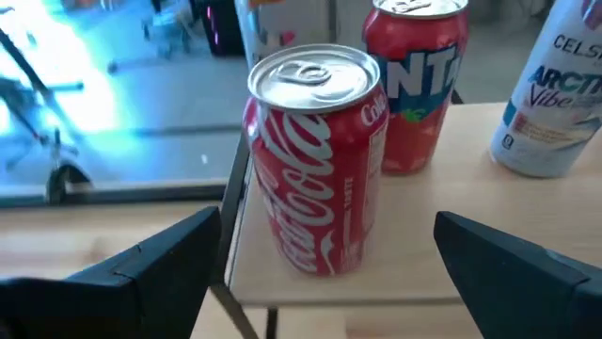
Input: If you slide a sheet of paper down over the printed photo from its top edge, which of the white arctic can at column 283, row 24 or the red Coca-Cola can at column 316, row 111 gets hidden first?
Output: the white arctic can
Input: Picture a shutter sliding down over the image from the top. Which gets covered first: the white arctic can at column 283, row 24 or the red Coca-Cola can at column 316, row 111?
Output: the white arctic can
